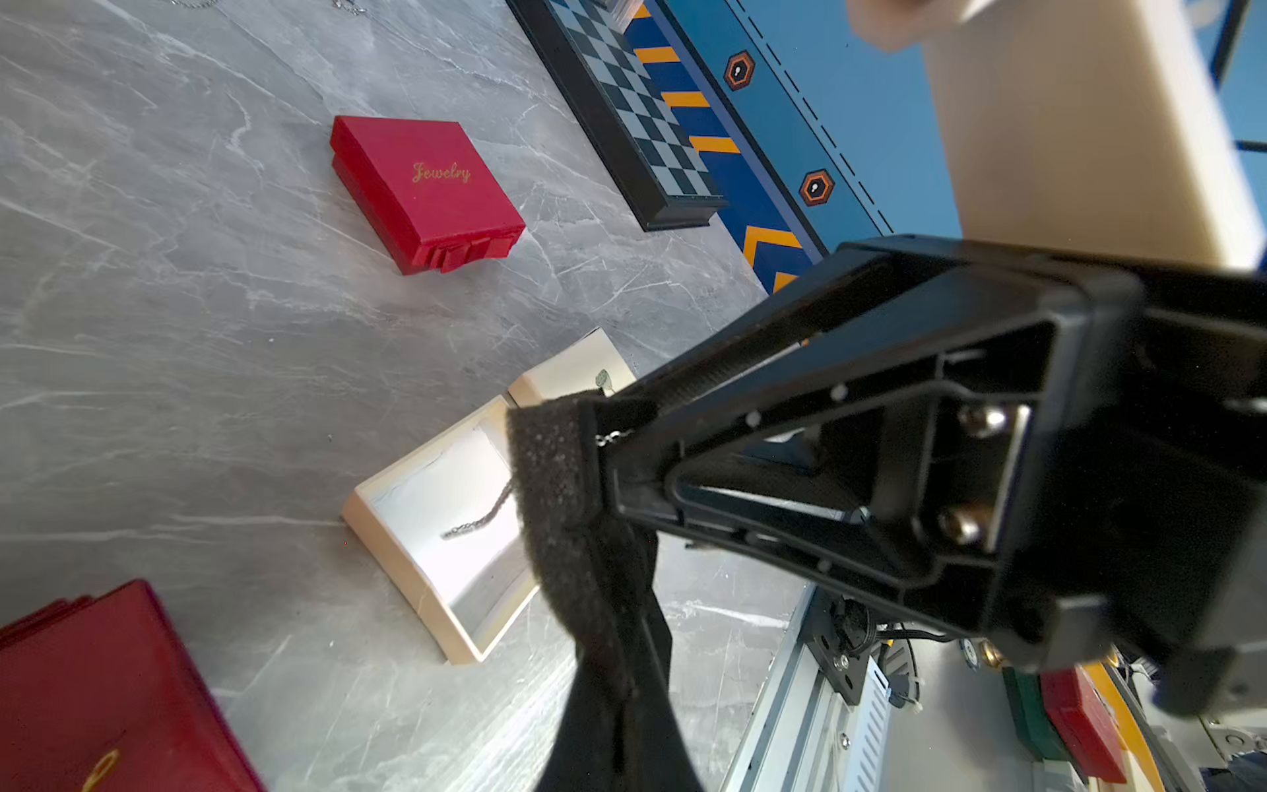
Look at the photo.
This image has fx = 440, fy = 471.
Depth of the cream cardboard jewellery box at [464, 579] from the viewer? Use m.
Approximately 0.224 m.
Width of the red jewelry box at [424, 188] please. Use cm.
8.6 cm wide.
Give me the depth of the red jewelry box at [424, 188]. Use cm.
26.6 cm or so.
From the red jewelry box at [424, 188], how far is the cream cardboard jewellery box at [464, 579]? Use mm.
210 mm
